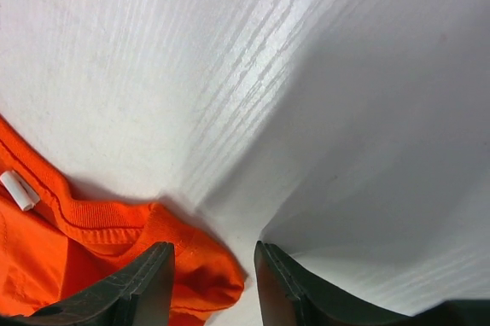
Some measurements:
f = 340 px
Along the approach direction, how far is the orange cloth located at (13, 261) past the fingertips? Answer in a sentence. In the gripper's forward direction, the gap from the tips to the orange cloth located at (13, 261) measures 51 millimetres.
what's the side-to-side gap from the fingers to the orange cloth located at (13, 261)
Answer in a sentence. To be in line with the orange cloth located at (13, 261), the fingertips should slide 155 millimetres to the left.
